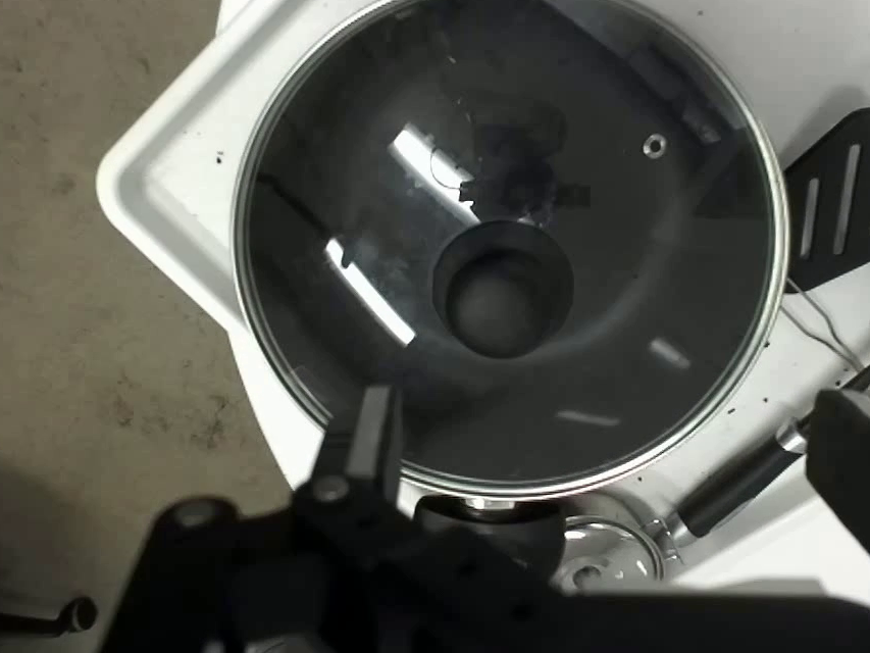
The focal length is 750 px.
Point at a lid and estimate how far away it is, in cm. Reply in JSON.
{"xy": [512, 249], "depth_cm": 29.3}
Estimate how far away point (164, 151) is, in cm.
43.3
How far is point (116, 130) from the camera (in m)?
1.163
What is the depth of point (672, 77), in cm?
32.2
